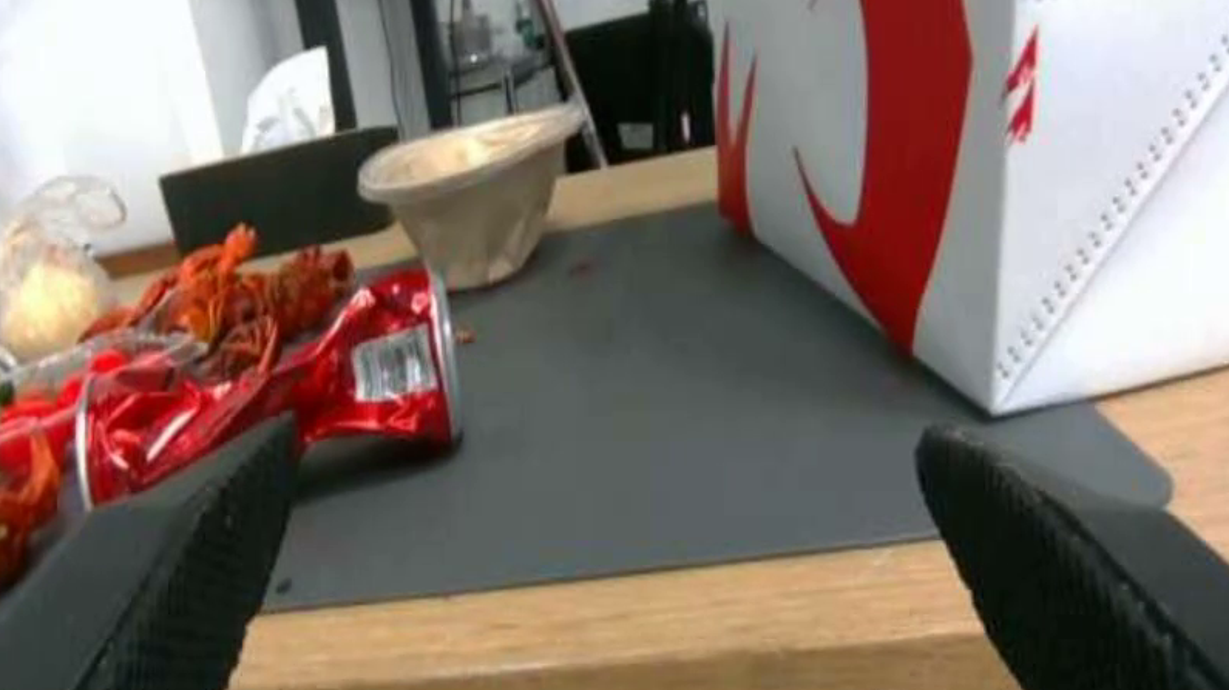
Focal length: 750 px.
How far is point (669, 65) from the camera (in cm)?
223.1
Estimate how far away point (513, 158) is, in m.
0.454
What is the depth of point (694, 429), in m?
0.284
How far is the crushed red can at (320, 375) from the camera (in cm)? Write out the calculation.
True size ~ 13.7 cm
Edges: (78, 417), (454, 352)
Apparent size = sqrt((454 - 78)**2 + (417 - 352)**2) = 382 px
Distance from the camera = focal length * true size / apparent size = 750 * 13.7 / 382 = 26.9 cm
